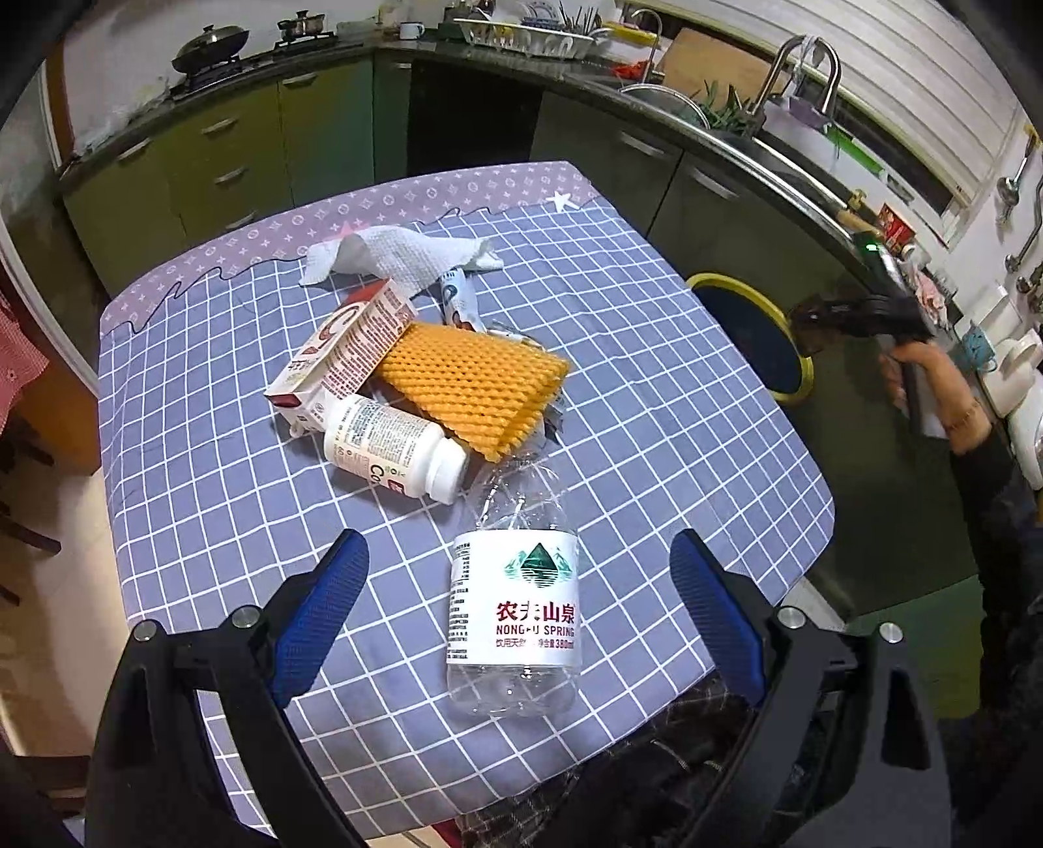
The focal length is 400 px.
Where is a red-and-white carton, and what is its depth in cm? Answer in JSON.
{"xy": [343, 348], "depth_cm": 23.3}
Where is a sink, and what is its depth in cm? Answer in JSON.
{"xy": [749, 131], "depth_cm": 74.8}
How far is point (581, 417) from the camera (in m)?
0.30
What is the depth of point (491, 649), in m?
0.16
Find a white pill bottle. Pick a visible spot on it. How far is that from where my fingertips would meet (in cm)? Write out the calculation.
Where the fingertips would meet: pixel (516, 531), depth ≈ 13.1 cm
White pill bottle: pixel (394, 449), depth ≈ 21.3 cm
Ahead = object depth − fingertip depth = 21.3 − 13.1 = 8.2 cm
Right of the fingertips ≈ -6.7 cm
Down from the fingertips ≈ -2.2 cm
Straight-line distance = √(ahead² + right² + down²) = √(8.2² + (-6.7)² + (-2.2)²) = 10.8 cm
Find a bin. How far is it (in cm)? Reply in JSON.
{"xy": [756, 325], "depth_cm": 54.7}
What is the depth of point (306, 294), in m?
0.31
